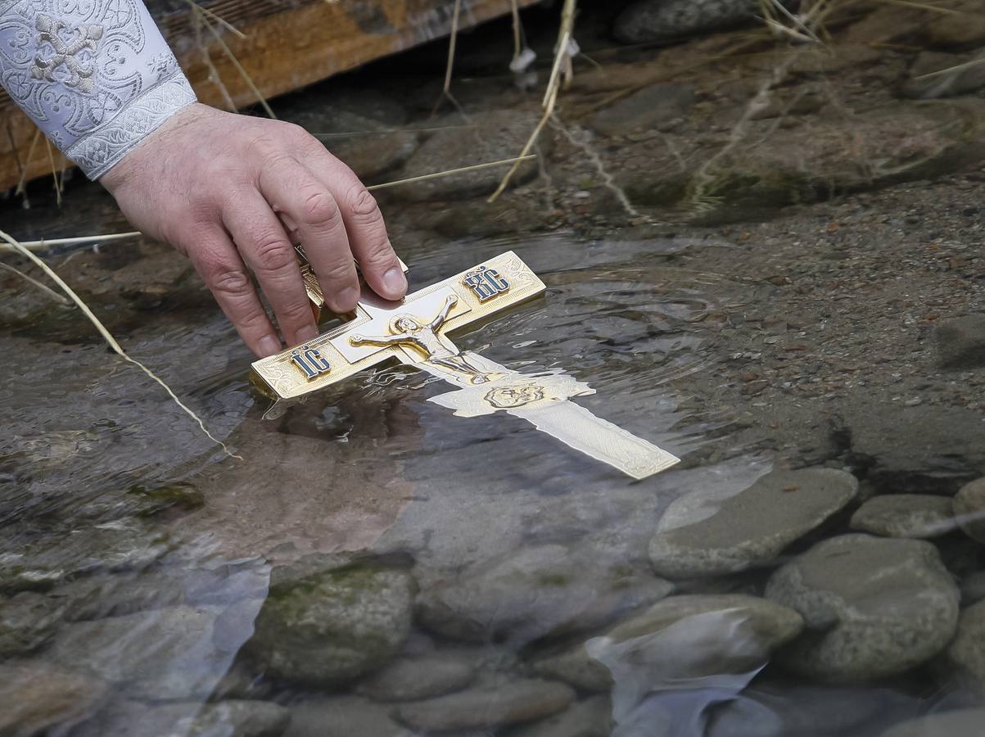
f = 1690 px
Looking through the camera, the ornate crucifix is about 1.011m away.
